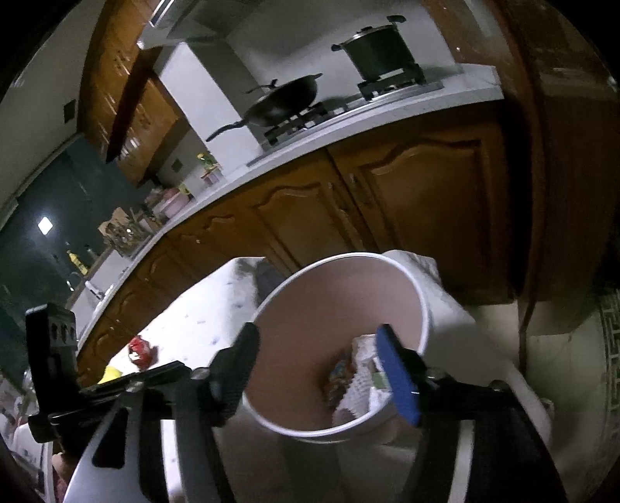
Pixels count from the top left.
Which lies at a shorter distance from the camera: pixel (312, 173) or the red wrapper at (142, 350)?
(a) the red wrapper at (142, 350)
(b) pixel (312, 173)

a

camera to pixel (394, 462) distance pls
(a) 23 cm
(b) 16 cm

a

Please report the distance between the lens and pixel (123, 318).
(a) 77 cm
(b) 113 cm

b

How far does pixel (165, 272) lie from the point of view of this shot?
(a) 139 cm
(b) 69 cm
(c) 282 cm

a

